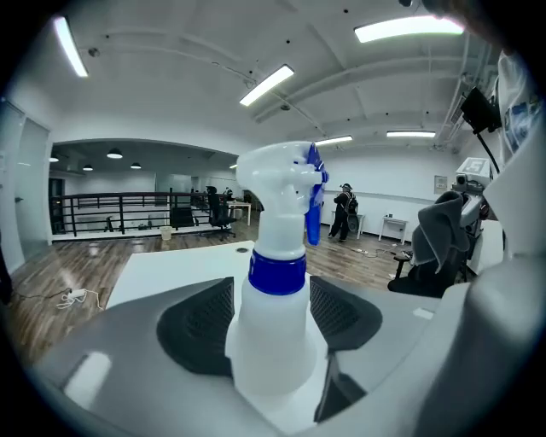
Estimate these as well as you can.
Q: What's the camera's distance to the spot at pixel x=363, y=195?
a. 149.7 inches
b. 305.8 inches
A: a
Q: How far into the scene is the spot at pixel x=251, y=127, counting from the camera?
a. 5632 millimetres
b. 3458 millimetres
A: b
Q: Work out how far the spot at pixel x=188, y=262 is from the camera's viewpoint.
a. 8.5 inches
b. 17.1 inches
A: b
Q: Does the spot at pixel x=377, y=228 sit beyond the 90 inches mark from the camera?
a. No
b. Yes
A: b
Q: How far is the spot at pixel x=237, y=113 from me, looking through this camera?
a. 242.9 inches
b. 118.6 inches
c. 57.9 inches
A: b
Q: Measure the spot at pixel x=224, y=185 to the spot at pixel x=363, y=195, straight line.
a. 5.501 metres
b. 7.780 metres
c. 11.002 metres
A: a
